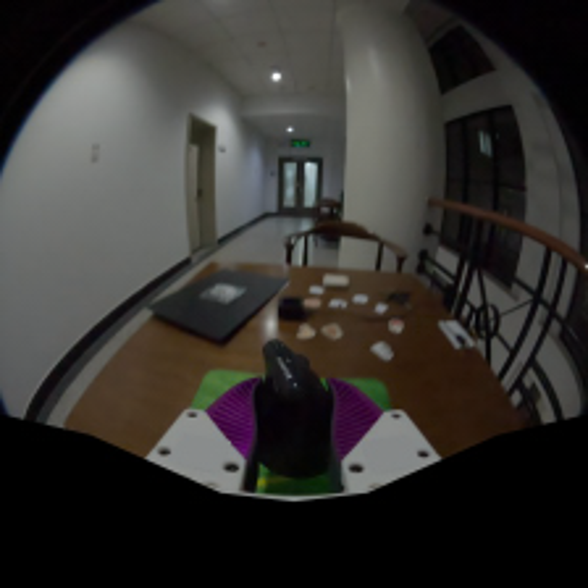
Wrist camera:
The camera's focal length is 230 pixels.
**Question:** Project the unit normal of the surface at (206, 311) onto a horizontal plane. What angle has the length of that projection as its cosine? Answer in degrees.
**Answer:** 89

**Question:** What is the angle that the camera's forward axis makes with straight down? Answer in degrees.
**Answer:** 63

